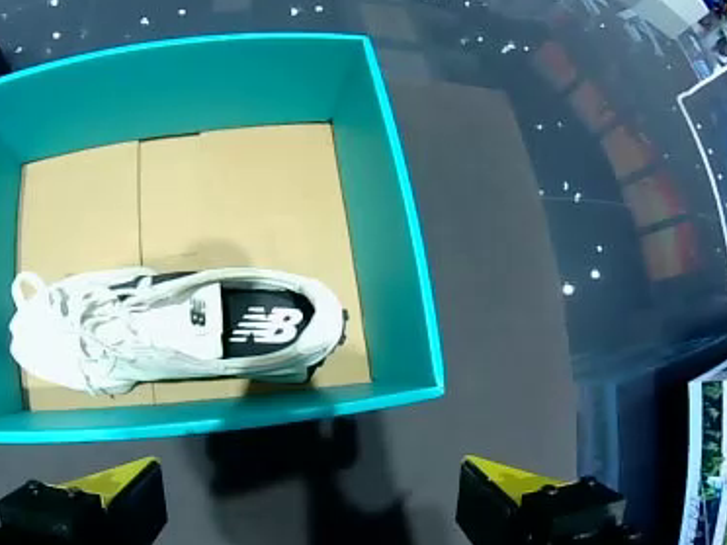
What's the white shoe's width?
I'd estimate 3.1 in.
